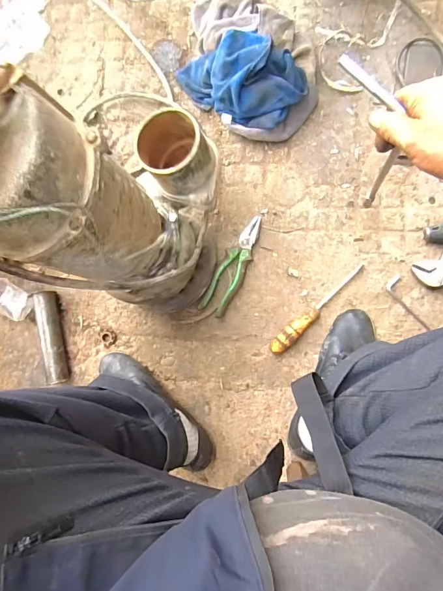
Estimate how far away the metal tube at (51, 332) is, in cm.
75.8
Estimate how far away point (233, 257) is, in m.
0.707
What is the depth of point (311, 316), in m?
0.688
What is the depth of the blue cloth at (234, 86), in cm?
70.2
